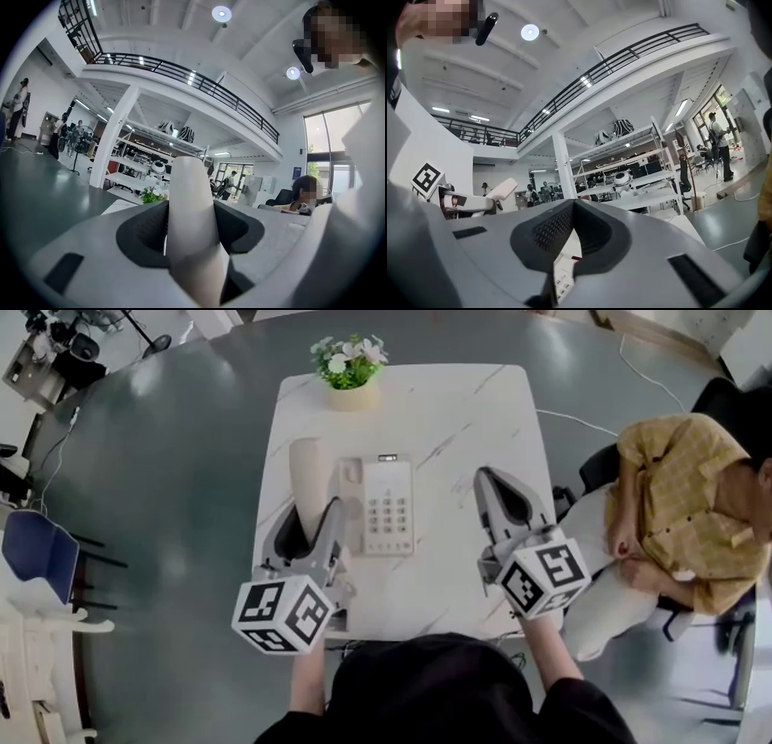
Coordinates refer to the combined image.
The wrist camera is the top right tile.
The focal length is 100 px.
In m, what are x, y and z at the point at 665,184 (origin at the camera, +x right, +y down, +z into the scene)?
(1.794, 0.658, 1.687)

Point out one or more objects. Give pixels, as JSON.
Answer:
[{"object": "handset", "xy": [500, 189]}]

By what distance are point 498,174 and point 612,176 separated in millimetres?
6410

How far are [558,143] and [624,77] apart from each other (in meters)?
2.052

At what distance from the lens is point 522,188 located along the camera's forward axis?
4.435 metres

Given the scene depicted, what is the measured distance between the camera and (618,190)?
1.588 m

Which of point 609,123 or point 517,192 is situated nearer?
point 609,123

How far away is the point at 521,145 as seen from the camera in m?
3.483

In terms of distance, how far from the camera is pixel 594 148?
77.65 inches

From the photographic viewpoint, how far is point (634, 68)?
134.2 cm

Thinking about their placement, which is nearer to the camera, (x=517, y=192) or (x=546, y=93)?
(x=517, y=192)

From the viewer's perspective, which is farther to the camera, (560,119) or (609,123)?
(609,123)

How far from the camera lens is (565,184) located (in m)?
2.200

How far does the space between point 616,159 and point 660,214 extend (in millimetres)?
4696

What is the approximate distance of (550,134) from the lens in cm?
263.7

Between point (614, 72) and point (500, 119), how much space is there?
7.946 metres

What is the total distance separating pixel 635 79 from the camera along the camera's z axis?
1422 millimetres

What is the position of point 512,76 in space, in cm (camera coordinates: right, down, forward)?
(-338.6, -392.0, 361.3)
